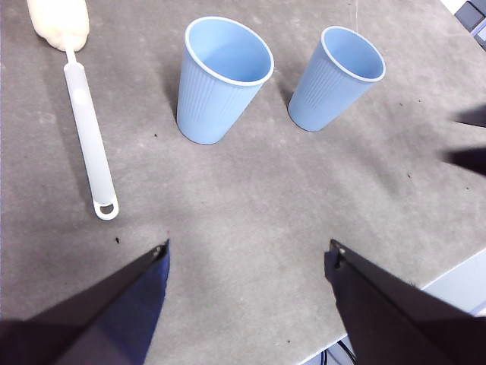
Prompt: Okay, the handle @ (103, 194) versus the cup @ (226, 61): which one's closer to the camera?
[1] the cup [2] the handle
Response: [2] the handle

Prompt: Check whether the width of the cup @ (226, 61) is under 20 cm.
[1] No [2] Yes
Response: [2] Yes

Prompt: Compute the real length of the cup @ (226, 61).
[1] 12 cm [2] 3 cm [3] 6 cm [4] 1 cm
Response: [1] 12 cm

